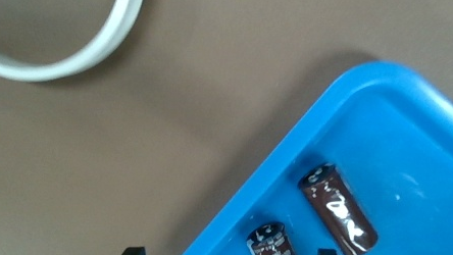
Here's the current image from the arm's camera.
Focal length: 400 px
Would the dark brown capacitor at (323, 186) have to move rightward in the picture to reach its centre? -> No
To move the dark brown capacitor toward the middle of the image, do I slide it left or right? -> Left
